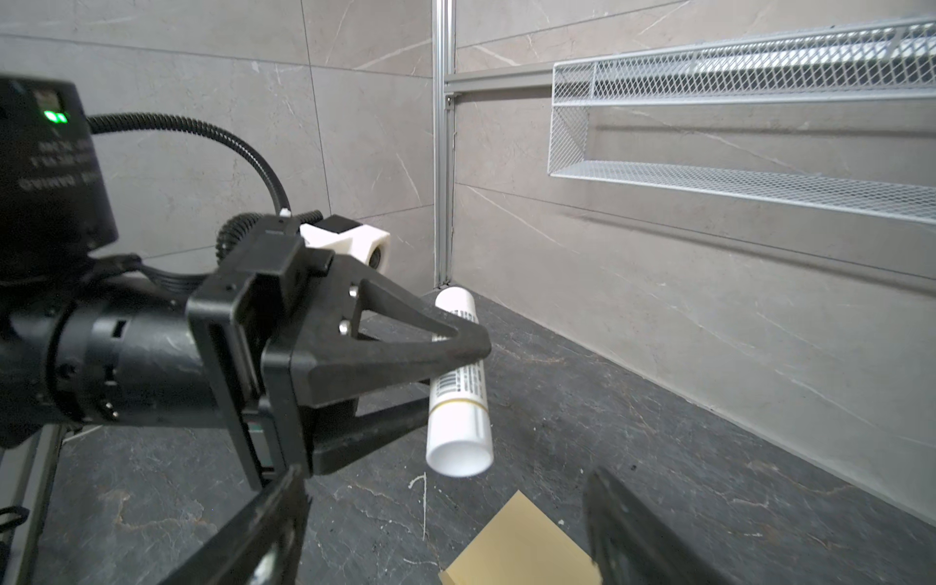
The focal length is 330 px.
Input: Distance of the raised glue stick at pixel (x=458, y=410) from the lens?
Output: 12.6 centimetres
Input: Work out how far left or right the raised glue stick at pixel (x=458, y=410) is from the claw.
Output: 0.6 centimetres to the right
